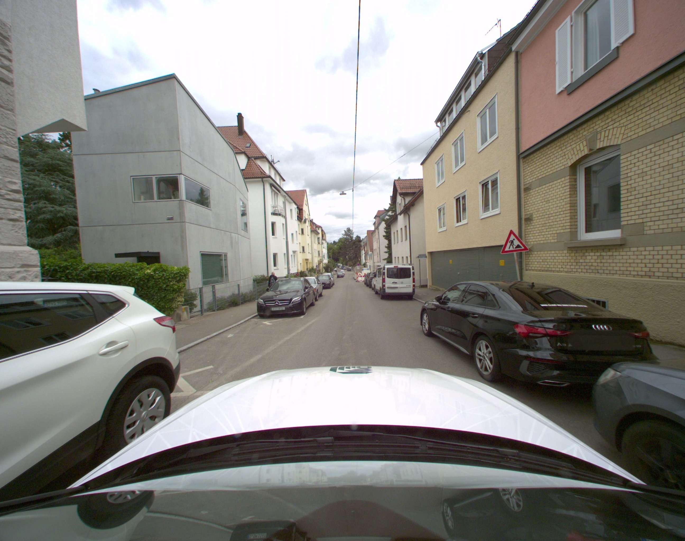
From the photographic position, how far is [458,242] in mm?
13269

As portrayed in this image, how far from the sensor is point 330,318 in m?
8.79

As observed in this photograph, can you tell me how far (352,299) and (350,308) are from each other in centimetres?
343

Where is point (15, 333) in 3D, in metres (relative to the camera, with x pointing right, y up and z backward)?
(-2.82, -0.54, -2.18)

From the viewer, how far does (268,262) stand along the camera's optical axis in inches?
989

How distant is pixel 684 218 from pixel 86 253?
18.3 meters

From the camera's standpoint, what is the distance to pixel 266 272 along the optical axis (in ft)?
82.6

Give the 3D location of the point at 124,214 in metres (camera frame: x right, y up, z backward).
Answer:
(-9.63, 2.32, -11.07)

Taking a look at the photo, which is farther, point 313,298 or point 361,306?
point 313,298

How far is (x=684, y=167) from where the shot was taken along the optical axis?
14.0 feet

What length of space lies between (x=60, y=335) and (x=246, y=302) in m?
13.2

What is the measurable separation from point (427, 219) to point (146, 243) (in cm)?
1624

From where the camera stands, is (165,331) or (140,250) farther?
(140,250)

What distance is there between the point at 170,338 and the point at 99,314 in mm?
655

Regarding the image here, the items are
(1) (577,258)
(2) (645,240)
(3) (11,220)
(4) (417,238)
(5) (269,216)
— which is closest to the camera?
(3) (11,220)

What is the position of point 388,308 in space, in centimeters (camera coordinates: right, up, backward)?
(179, -168, -1107)

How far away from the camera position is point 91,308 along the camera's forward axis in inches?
81.1

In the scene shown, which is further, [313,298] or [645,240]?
[313,298]

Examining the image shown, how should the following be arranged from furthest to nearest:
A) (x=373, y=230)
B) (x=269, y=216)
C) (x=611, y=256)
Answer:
(x=373, y=230), (x=269, y=216), (x=611, y=256)

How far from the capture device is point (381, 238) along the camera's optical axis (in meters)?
46.0

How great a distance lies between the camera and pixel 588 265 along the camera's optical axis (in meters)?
6.12

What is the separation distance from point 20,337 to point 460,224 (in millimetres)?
13901

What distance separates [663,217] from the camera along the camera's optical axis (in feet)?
15.1
